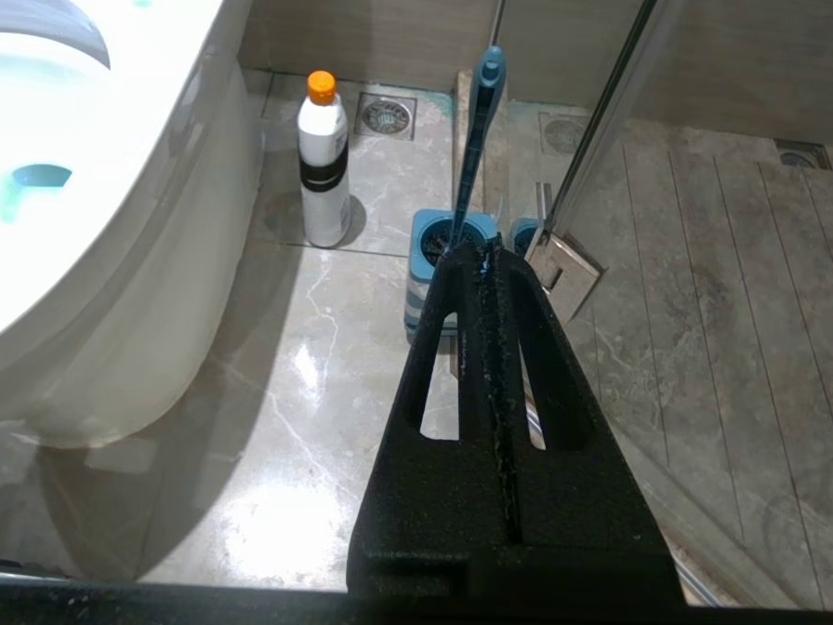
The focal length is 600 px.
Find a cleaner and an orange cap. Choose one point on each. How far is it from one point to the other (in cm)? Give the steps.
Cleaner: at (323, 141), depth ≈ 71.1 cm
Orange cap: at (323, 86), depth ≈ 66.8 cm
Offset in the image plane ≈ 5.2 cm
Depth offset = 71.1 − 66.8 = 4.3 cm
Total distance = √(offset in the image plane² + depth offset²) = √(5.2² + 4.3²) = 6.7 cm
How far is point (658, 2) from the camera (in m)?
0.35
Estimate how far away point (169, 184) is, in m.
0.49
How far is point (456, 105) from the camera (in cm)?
100.9
